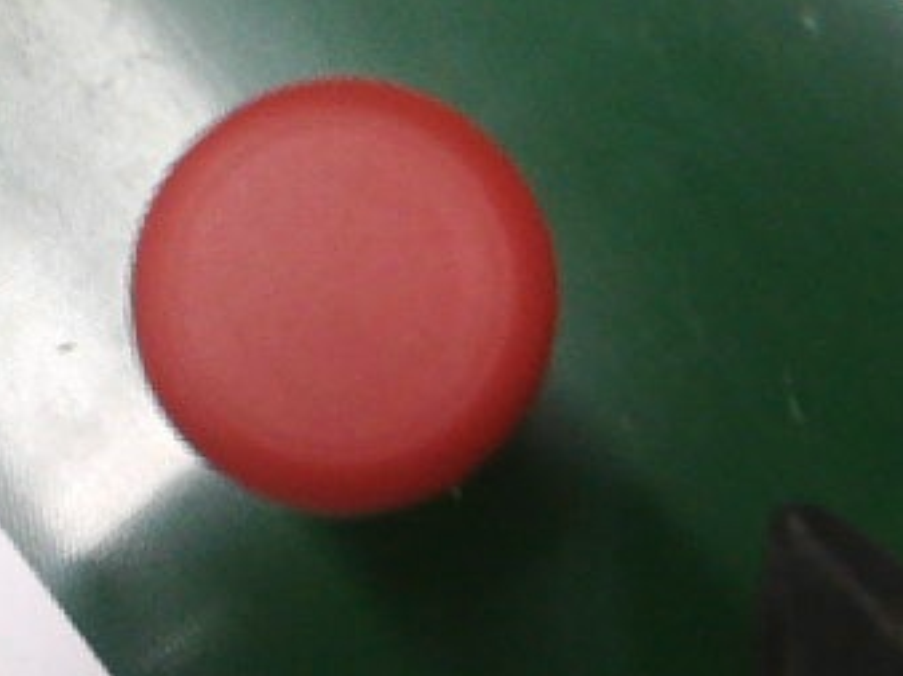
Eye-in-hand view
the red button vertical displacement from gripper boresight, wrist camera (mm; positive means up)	33
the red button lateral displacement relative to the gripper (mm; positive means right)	-3
